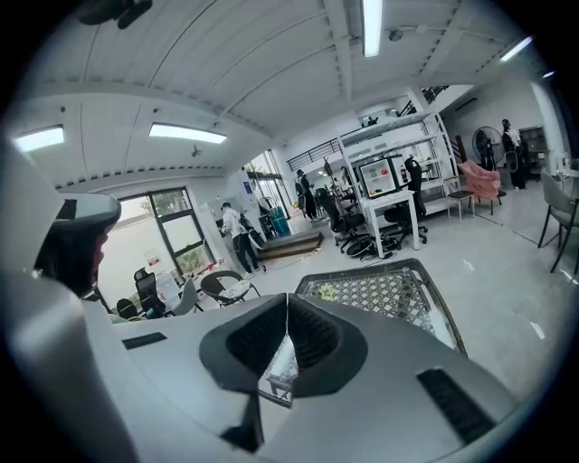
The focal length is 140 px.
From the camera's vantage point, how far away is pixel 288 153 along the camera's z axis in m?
6.474

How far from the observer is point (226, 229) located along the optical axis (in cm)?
272.7

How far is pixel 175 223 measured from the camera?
2.589 meters

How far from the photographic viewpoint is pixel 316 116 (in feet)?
8.334

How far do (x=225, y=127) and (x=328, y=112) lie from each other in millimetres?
2215

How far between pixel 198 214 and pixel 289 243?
2340mm

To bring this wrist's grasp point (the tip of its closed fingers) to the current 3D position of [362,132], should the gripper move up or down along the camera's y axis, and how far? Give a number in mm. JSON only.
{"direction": "up", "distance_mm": 1682}

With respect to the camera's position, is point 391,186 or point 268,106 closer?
point 391,186

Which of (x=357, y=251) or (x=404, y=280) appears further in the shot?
(x=357, y=251)

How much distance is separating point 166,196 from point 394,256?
446.7 cm

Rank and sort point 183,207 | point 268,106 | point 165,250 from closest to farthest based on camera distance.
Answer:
1. point 268,106
2. point 165,250
3. point 183,207

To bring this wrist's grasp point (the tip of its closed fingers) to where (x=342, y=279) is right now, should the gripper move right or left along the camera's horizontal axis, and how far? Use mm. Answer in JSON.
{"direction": "right", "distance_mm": 271}

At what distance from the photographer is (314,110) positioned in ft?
7.971

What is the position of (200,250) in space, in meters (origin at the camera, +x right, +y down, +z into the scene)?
(-2.239, 0.508, 3.032)

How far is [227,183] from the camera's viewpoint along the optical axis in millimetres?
3876

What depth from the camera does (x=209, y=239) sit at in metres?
3.060

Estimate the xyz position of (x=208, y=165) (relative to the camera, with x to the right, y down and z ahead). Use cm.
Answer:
(-214.7, -167.4, 309.0)

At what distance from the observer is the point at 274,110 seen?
2087 mm

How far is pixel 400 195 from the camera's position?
1.348 metres

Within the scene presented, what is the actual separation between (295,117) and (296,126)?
23.0 centimetres

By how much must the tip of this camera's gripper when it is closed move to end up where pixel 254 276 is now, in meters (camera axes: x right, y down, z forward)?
(-0.706, 0.879, 2.498)

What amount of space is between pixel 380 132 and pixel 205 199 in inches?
164.72

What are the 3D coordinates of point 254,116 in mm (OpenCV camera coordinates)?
(-655, -2084, 2045)

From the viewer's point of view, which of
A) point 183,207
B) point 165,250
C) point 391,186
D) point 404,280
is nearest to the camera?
point 404,280

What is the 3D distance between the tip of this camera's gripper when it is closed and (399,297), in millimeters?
541

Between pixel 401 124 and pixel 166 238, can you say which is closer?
pixel 401 124

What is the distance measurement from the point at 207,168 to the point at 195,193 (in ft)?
2.688
